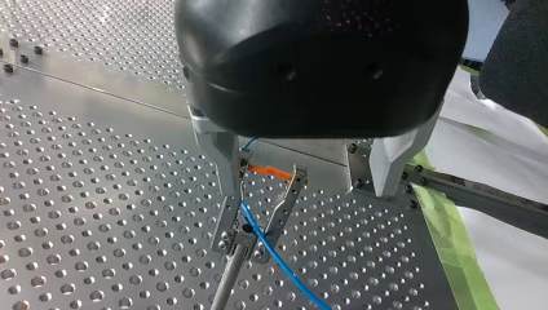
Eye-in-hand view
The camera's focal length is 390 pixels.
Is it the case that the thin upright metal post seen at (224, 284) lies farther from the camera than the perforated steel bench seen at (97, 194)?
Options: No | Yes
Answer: No
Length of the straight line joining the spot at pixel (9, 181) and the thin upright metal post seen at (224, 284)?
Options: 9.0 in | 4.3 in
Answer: 9.0 in
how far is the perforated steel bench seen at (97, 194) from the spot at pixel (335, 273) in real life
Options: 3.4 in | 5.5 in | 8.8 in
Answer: 8.8 in
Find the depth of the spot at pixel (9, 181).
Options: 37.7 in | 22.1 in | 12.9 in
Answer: 12.9 in
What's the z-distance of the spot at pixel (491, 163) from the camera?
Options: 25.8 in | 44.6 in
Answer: 25.8 in
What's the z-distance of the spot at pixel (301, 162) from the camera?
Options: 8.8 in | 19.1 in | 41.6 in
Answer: 19.1 in
